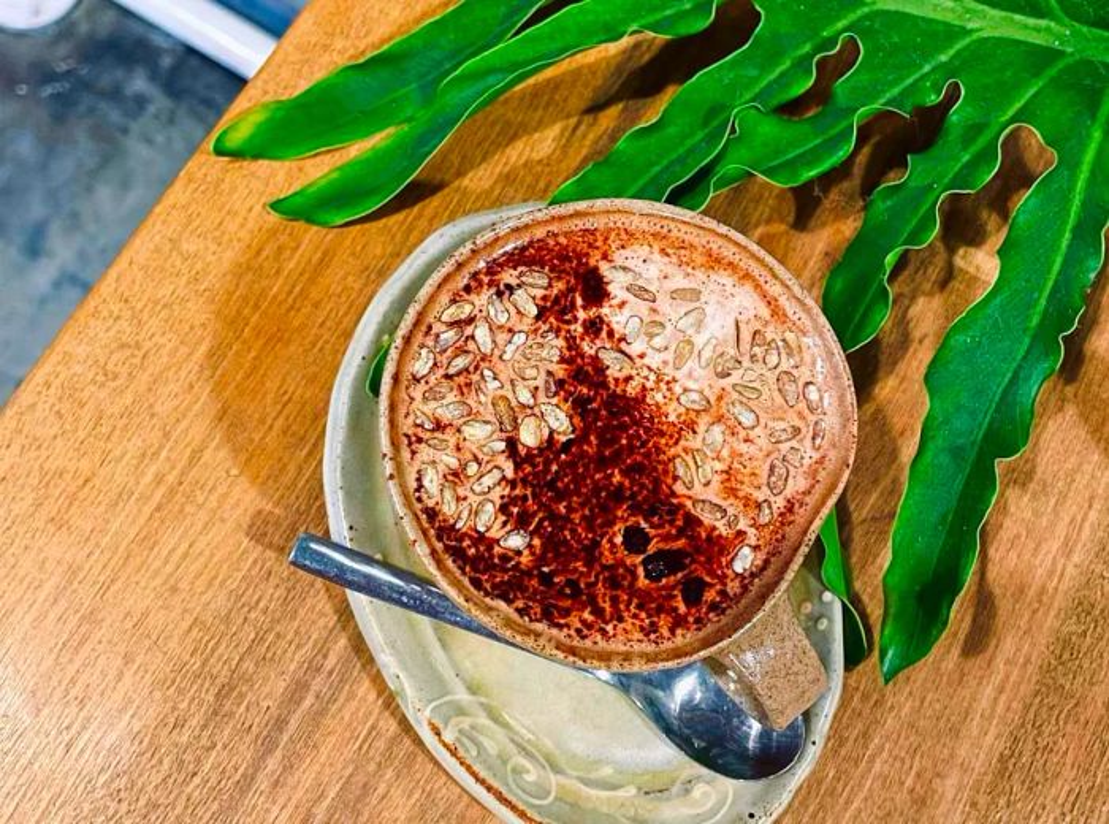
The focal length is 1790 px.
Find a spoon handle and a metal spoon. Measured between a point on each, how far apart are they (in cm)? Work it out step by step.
Spoon handle: pixel (381, 582), depth ≈ 41.4 cm
Metal spoon: pixel (650, 691), depth ≈ 43.2 cm
Difference in the image plane ≈ 6.9 cm
Depth difference = 43.2 - 41.4 = 1.8 cm
Total distance = √(difference in the image plane² + depth difference²) = √(6.9² + 1.8²) = 7.1 cm
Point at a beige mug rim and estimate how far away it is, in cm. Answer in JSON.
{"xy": [415, 526], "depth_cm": 39.9}
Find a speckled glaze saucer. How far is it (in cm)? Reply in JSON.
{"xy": [509, 690], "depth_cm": 43.7}
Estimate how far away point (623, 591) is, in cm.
40.5
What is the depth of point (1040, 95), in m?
0.44
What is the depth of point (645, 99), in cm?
46.6
